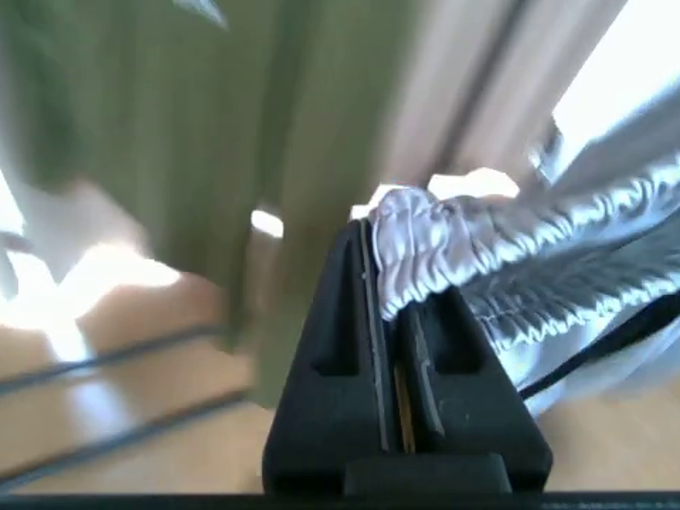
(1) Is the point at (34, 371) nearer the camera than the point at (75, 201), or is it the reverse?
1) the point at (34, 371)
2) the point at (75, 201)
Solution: 2)
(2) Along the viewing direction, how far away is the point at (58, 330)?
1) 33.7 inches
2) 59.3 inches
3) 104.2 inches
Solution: 1)
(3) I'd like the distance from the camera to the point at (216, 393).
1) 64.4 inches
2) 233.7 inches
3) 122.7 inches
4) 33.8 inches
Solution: 4)
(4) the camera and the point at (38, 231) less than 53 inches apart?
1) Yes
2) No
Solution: 1)
